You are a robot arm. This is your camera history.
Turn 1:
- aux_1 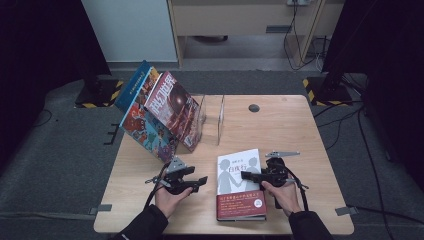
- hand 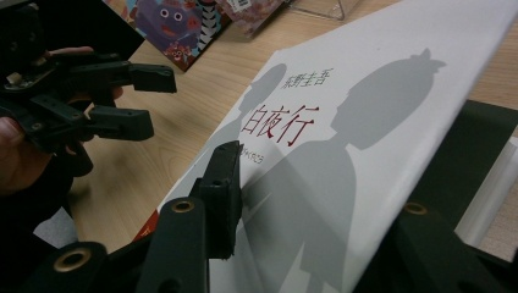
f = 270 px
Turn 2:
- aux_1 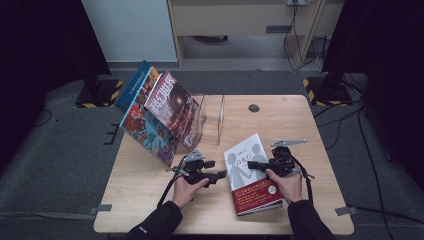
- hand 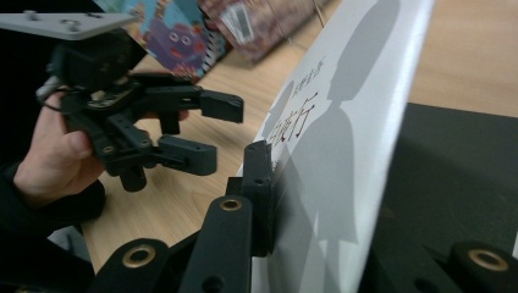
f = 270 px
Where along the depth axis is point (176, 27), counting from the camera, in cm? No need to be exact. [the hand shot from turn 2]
about 34 cm
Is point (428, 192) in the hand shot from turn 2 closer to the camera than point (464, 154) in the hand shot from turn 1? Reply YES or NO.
NO
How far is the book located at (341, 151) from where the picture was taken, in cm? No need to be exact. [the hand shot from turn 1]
about 8 cm
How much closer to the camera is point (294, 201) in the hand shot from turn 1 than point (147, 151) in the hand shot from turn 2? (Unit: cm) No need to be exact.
9 cm
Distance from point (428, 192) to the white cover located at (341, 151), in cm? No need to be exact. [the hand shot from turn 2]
about 13 cm
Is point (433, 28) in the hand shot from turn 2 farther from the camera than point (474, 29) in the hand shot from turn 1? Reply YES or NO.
YES
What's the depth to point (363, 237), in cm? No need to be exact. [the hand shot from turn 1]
about 6 cm
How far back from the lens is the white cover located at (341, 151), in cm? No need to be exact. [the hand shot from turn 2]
about 7 cm
